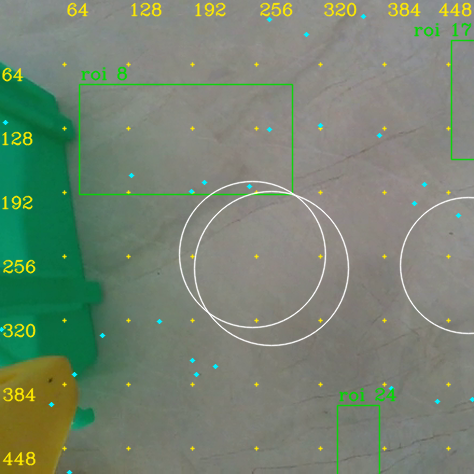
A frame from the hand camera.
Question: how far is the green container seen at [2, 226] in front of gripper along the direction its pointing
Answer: roughly 8.2cm

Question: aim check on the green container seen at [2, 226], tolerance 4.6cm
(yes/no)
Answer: no

